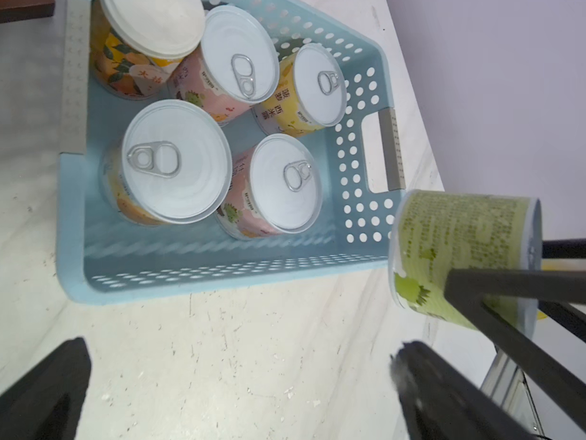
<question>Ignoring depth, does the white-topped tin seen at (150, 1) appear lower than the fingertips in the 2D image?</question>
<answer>No.</answer>
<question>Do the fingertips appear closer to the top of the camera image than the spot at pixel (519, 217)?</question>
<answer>No.</answer>
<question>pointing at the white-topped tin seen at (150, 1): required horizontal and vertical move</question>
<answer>5.9 cm left, 8.9 cm up.</answer>
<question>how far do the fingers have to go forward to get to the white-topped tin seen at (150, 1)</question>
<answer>Approximately 16.0 cm.</answer>
